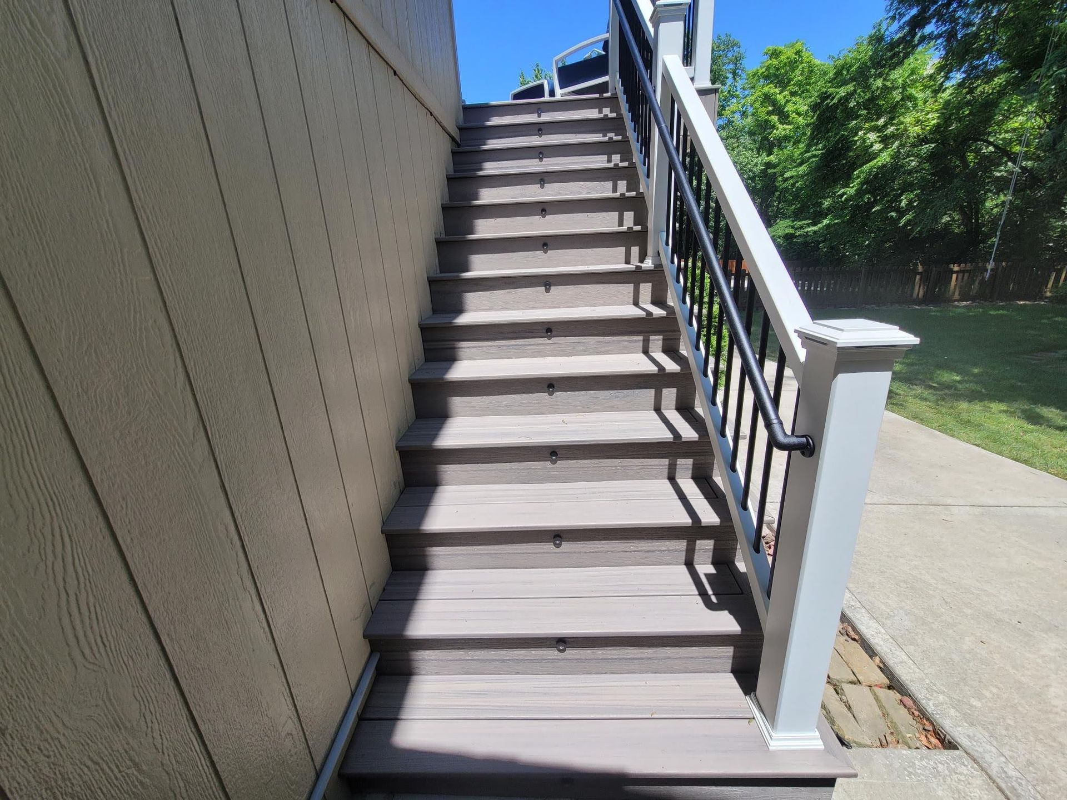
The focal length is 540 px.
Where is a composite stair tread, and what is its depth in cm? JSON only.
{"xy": [585, 752], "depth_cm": 119.7}
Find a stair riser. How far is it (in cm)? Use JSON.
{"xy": [568, 660], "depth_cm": 135.9}
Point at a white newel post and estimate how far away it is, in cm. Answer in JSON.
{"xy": [821, 518], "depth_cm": 102.2}
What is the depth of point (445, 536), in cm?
150.1
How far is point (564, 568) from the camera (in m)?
1.533
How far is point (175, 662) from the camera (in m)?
0.800
